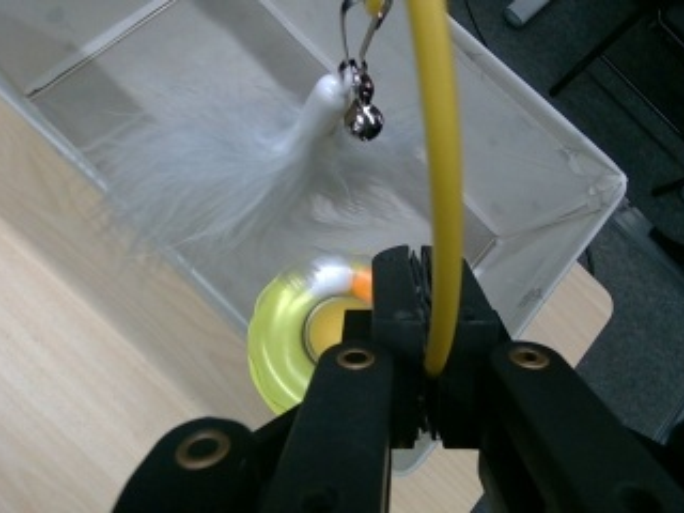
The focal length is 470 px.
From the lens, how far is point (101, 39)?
50.0 centimetres

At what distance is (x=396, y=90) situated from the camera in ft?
1.600

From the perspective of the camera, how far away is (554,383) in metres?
0.065

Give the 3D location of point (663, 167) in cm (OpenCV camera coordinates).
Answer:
(93.6, -25.9, 128.4)

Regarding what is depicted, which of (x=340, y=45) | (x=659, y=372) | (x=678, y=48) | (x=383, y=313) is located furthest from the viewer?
(x=659, y=372)

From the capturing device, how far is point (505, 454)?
0.225 ft

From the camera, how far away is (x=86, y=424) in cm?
43.6

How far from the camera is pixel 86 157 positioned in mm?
478

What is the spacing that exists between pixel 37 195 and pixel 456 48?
41.7 cm

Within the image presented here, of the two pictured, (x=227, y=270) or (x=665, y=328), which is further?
(x=665, y=328)

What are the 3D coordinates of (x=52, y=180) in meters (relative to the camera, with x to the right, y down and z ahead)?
(-0.285, -0.075, 0.476)

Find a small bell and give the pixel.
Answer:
(364,120)

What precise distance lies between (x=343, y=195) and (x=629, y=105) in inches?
48.23

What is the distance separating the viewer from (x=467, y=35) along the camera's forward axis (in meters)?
0.348

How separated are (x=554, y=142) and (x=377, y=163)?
200mm

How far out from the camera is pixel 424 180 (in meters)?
0.521

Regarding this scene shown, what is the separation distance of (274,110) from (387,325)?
0.473 meters

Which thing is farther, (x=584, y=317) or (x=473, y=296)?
(x=584, y=317)
